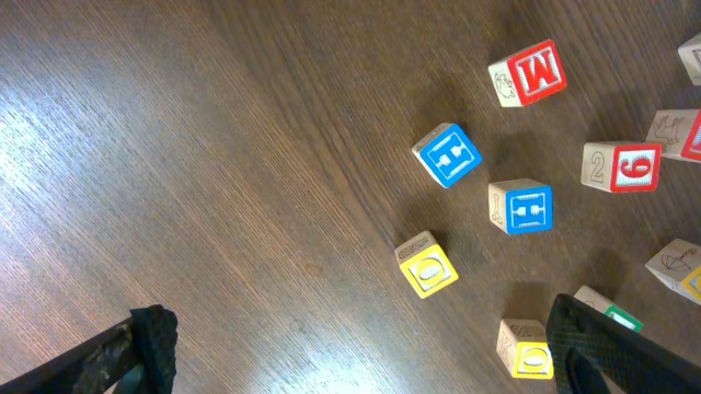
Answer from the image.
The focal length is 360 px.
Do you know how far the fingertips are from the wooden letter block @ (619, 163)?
About 22.1 cm
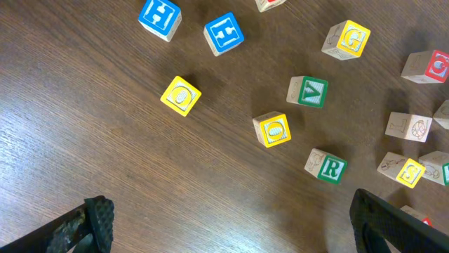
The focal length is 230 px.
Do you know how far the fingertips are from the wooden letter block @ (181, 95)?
About 15.3 cm
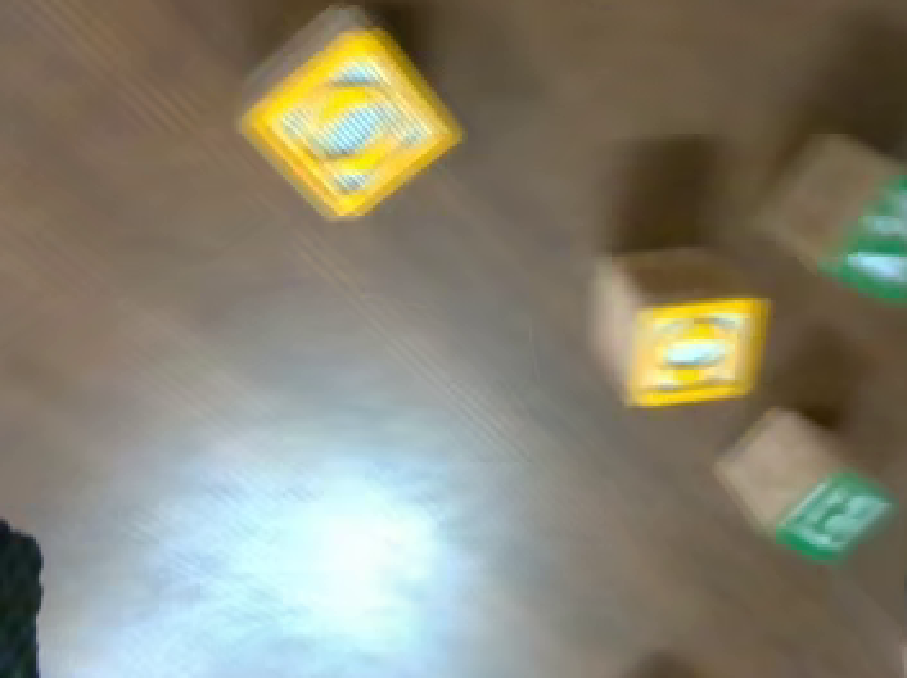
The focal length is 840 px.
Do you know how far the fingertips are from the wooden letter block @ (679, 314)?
About 12.8 cm
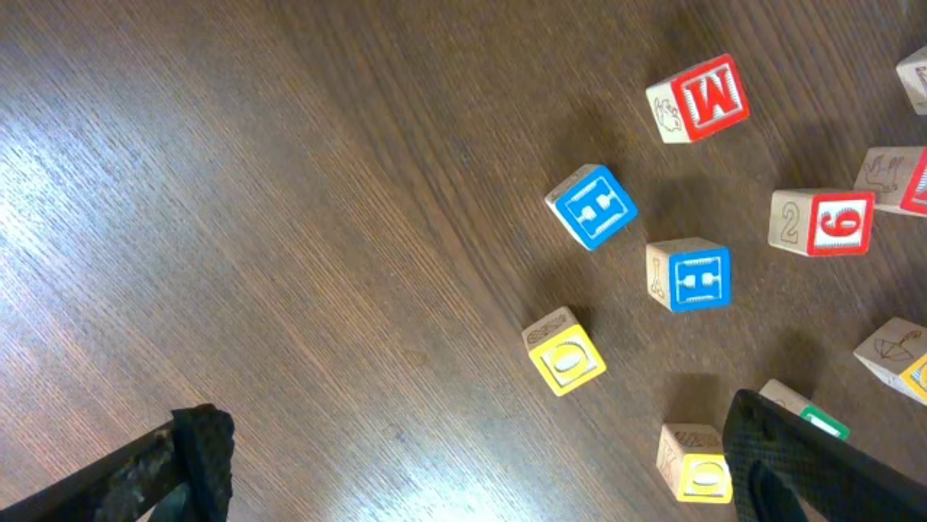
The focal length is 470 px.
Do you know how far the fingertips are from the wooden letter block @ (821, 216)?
About 22.2 cm
